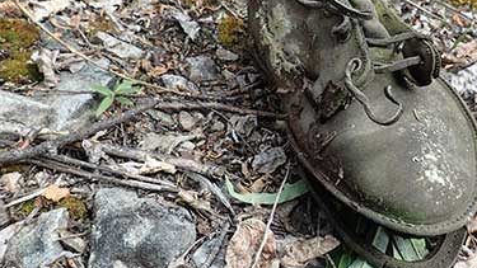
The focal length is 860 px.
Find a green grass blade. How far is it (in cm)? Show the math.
Pixel: (269, 197)
Edge pixels: (230, 194), (307, 192)
Apparent span = sqrt((307 - 230)^2 + (194 - 192)^2) = 77 px
True span: about 4.8 cm
Distance from the camera = focal length * true span / apparent span = 860 * 4.8 / 77 = 53.6 cm
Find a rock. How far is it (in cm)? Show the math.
Pixel: (135, 235)
Edge pixels: (92, 247), (193, 220)
Apparent span = sqrt((193 - 92)^2 + (247 - 220)^2) = 105 px
True span: about 6.1 cm
Distance from the camera = focal length * true span / apparent span = 860 * 6.1 / 105 = 50.0 cm
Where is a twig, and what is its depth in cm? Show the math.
Pixel: (103, 177)
Edge pixels: (26, 160), (177, 192)
Apparent span = sqrt((177 - 26)^2 + (192 - 160)^2) = 154 px
True span: about 9.3 cm
Distance from the camera = focal length * true span / apparent span = 860 * 9.3 / 154 = 51.9 cm
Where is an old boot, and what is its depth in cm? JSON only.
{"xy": [356, 67], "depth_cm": 51.1}
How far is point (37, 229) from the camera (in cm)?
48.8
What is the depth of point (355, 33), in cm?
52.2
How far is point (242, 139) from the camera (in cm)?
57.3
